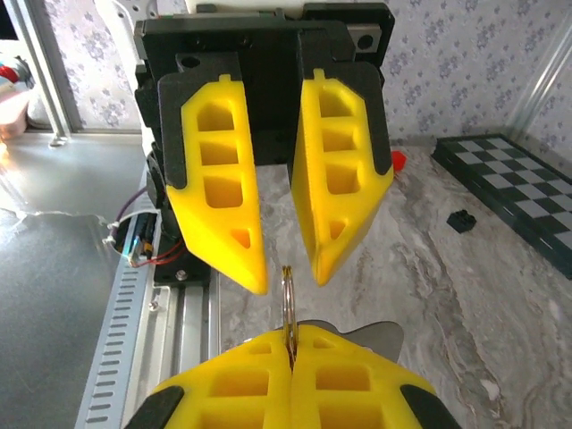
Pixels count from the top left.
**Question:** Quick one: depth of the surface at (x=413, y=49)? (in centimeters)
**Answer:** I'd estimate 70.4 centimeters.

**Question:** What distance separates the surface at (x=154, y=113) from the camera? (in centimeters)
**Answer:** It's 13.9 centimeters away.

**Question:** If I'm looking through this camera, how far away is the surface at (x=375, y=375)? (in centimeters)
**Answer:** 6.7 centimeters, roughly.

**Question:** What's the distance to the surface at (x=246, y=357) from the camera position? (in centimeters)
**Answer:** That's 7.5 centimeters.

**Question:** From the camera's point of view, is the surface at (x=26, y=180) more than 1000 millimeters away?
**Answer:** Nope.

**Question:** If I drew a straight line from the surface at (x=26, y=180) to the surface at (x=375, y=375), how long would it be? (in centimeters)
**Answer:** 67.4 centimeters

